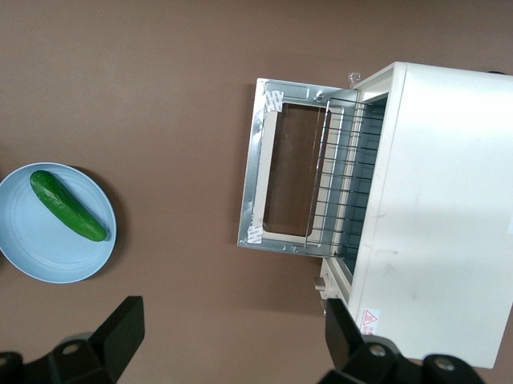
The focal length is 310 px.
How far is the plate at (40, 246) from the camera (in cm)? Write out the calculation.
True size ≈ 22.2 cm
Edges: (58, 164), (58, 282)
Apparent size = 282 − 164 = 118 px
Depth = focal length × true size / apparent size = 310 × 22.2 / 118 = 58.3 cm
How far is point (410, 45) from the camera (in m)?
0.519
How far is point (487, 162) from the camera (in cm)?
34.6
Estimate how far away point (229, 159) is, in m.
0.556
